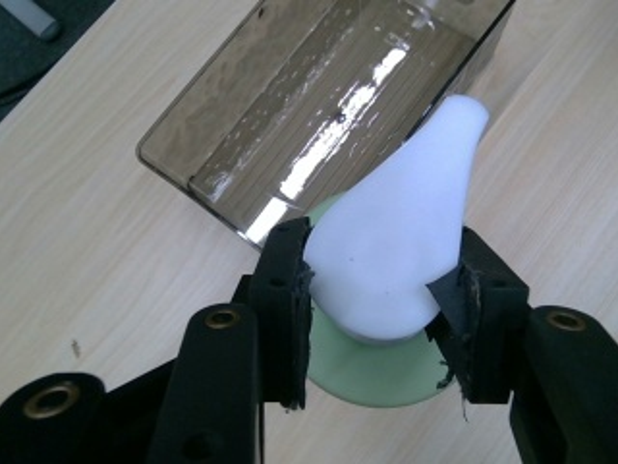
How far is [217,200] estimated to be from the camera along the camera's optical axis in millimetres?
367

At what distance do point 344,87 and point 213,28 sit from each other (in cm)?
14.8

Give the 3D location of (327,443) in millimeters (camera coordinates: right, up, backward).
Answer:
(14, -156, -308)

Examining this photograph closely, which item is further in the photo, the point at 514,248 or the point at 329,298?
the point at 514,248

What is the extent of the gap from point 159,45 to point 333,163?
21.5cm

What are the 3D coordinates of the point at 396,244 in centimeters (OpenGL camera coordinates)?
(1.9, -0.3, -9.0)

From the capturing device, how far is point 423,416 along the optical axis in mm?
301

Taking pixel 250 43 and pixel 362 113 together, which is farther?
pixel 362 113

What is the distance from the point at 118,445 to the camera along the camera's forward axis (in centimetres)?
6.2

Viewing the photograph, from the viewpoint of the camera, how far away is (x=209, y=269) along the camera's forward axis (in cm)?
35.5

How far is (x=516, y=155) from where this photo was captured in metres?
0.33

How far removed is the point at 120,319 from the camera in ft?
1.17

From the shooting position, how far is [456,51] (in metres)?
0.36

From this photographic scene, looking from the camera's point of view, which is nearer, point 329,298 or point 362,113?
point 329,298

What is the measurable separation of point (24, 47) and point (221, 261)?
1329 millimetres

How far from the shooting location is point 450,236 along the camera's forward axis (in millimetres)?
89

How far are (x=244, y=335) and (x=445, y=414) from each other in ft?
0.92

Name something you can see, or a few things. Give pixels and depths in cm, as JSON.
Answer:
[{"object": "tray", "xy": [309, 124], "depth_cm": 36.7}]
